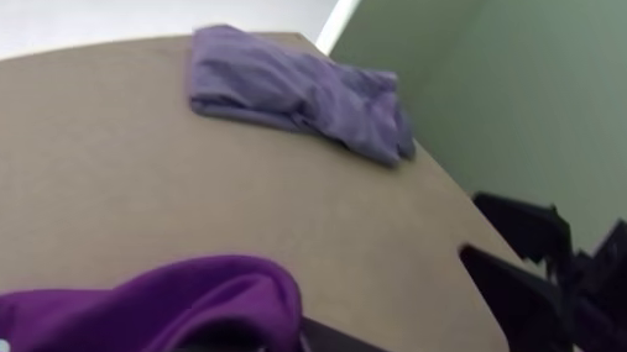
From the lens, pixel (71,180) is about 329 millimeters away.
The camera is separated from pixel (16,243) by 266 millimeters.
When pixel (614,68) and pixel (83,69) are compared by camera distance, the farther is pixel (614,68).
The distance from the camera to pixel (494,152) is 1736 millimeters.
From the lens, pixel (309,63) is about 585 millimeters away.
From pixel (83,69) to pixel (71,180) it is 174 millimeters.
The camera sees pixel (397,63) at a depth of 1517 millimeters.
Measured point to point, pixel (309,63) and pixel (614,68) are 1432 millimeters apart.
